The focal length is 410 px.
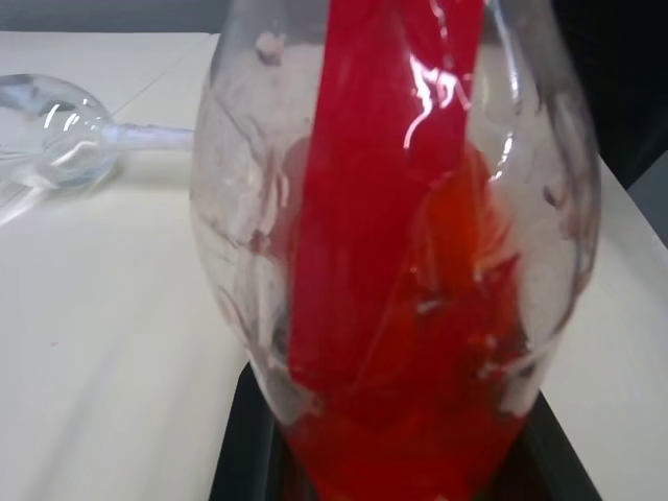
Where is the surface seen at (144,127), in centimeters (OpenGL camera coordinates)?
(-10.5, 6.9, -22.7)

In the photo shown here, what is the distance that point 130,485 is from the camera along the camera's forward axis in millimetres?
137

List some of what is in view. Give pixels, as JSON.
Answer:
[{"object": "drink", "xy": [407, 344]}]

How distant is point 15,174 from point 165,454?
0.644ft

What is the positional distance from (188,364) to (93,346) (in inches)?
1.77

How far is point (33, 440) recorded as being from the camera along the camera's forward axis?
0.485 ft

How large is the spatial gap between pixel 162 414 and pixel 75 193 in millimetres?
173

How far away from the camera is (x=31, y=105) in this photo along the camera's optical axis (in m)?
0.23

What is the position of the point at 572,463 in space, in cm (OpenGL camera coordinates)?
(3.6, -3.2, -6.1)

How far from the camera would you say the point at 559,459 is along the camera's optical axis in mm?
61

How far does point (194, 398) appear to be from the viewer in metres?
0.16

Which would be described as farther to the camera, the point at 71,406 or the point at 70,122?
the point at 70,122

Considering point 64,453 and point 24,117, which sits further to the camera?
point 24,117

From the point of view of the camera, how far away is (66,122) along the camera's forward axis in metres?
0.23

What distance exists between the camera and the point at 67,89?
231 millimetres

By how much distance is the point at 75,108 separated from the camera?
0.756ft

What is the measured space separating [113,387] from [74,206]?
0.14 m
